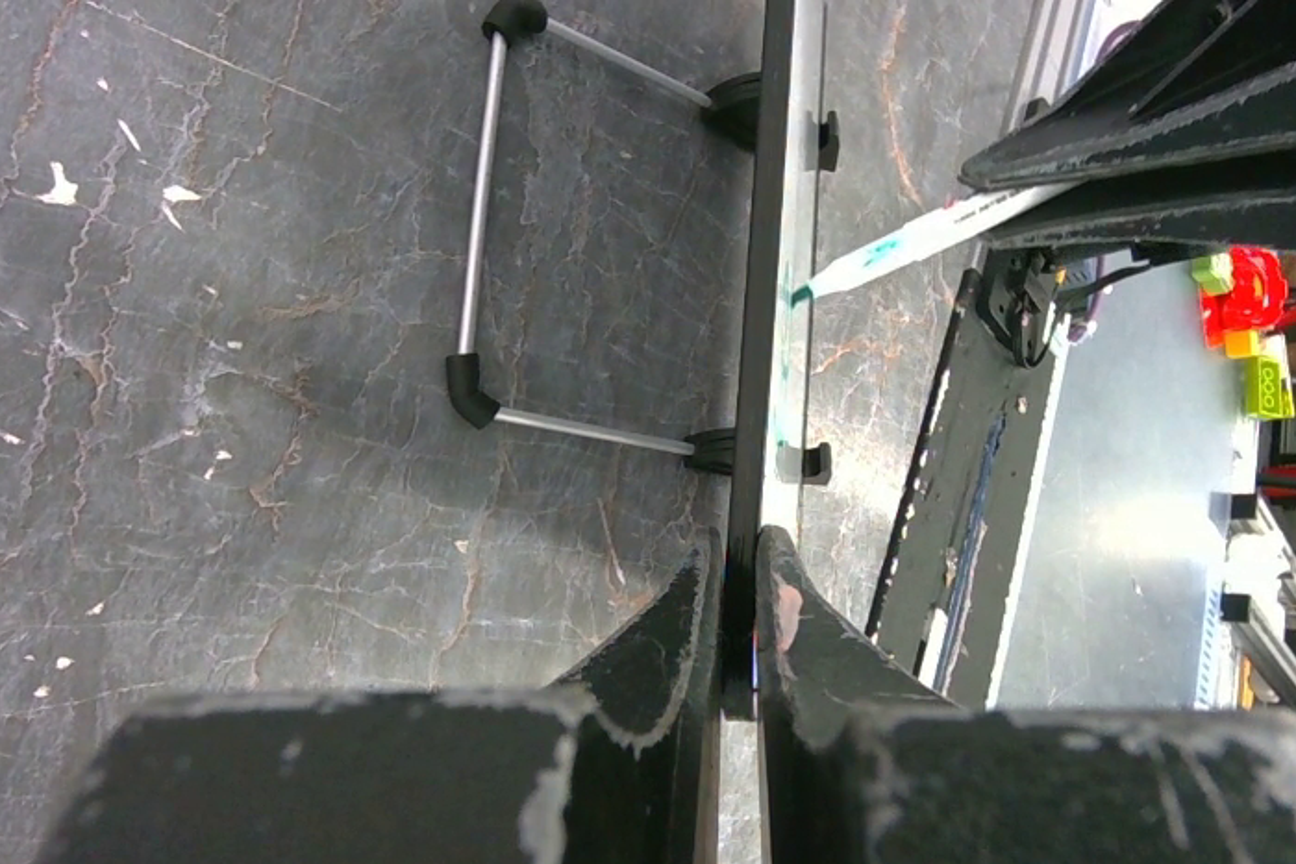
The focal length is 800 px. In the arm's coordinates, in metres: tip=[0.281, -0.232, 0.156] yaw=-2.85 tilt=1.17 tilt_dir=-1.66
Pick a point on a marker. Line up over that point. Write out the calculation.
Marker: at (947, 226)
Spot straight below the gripper: (440, 552)
Error right in the picture ~ 0.068 m
Error up in the picture ~ 0.081 m
Picture right, in the arm's axes = (cos(yaw), sin(yaw)) = (cos(-2.85), sin(-2.85)) = (-0.958, -0.287)
Picture up, in the arm's axes = (-sin(yaw), cos(yaw)) = (0.287, -0.958)
Move = error right * picture right + error up * picture up = 0.068 * (-0.958, -0.287) + 0.081 * (0.287, -0.958) = (-0.042, -0.097) m
Target = tip + move = (0.281, -0.232) + (-0.042, -0.097) = (0.239, -0.329) m
Length of the move = sqrt((-0.042)**2 + (-0.097)**2) = 0.106 m
Lined up before moving (within 0.02 m)? 0.106 >= 0.02, so no
